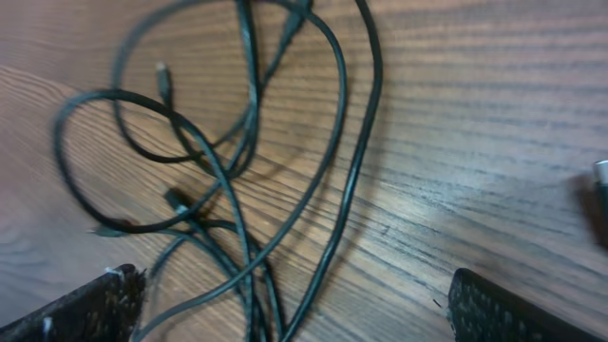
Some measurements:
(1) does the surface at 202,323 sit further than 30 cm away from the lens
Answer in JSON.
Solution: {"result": false}
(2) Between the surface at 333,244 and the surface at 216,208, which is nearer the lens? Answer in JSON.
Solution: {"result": "surface at 333,244"}
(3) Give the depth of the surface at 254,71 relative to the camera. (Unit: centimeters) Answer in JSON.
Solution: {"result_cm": 20.8}
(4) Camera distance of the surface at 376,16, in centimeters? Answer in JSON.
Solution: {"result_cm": 17.7}
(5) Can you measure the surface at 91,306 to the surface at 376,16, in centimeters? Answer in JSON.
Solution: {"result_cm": 18.5}
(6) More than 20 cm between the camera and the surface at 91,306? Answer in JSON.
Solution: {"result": false}
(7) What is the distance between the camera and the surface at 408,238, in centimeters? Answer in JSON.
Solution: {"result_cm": 14.6}
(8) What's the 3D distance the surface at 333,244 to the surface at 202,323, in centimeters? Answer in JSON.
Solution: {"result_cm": 10.2}
